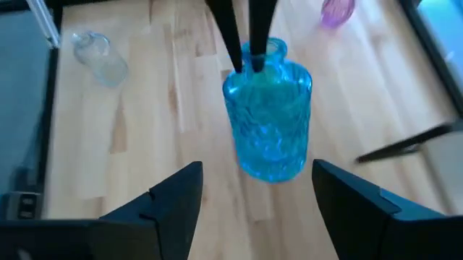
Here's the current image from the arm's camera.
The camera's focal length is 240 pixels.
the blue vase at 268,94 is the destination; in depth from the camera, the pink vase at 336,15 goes closer
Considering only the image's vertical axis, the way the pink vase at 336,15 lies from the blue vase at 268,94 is up.
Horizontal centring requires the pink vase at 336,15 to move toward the left.
